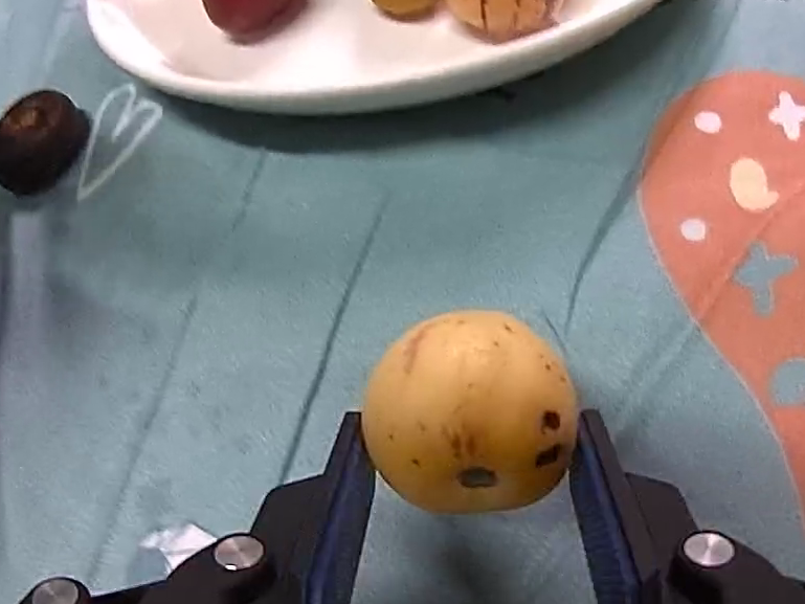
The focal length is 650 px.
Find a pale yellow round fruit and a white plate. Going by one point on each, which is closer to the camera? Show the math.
Pale yellow round fruit: at (470, 407), depth ≈ 10.0 cm
White plate: at (330, 58), depth ≈ 20.5 cm
Depths: 10.0 < 20.5
Answer: pale yellow round fruit
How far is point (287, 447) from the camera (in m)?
0.152
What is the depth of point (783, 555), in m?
0.128
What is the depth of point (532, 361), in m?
0.107
